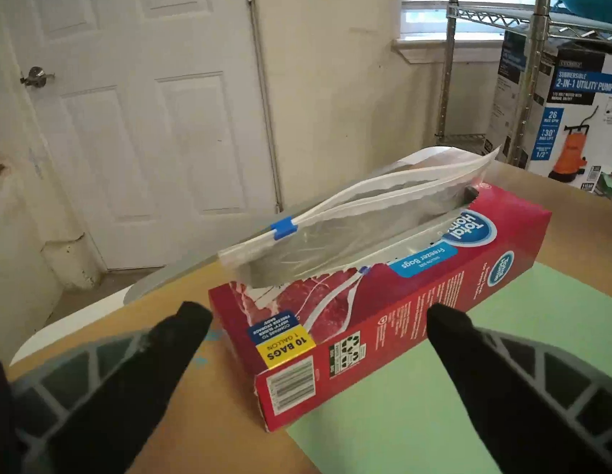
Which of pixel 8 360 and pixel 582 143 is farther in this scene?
pixel 8 360

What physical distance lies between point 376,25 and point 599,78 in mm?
605

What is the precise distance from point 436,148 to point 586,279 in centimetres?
33.1

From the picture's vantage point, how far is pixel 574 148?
2.233 ft

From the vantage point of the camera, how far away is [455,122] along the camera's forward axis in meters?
1.11

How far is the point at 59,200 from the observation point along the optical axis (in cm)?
130.0

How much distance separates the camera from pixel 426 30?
39.74 inches

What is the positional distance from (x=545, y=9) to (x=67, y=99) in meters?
1.36

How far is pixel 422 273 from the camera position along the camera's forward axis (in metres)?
0.23

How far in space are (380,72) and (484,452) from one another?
41.71 inches

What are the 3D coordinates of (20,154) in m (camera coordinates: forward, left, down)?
(1.175, 1.065, -0.301)

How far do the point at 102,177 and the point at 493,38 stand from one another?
1.42m

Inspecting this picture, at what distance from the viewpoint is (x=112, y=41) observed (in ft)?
3.27

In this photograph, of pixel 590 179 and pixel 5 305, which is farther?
pixel 5 305

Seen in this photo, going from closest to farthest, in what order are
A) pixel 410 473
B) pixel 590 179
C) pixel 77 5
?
pixel 410 473 < pixel 590 179 < pixel 77 5

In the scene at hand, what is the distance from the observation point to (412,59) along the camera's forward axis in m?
1.00

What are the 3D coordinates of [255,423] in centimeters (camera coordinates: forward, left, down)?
(21.8, 3.3, 11.9)

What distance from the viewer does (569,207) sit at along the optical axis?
1.312ft

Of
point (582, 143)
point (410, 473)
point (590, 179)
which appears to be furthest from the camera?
point (590, 179)

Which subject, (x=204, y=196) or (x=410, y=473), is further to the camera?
(x=204, y=196)

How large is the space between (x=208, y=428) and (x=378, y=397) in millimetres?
112

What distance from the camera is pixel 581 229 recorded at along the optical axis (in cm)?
36.1

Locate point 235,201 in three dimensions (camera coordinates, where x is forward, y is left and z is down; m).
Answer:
(1.349, 0.270, -0.137)
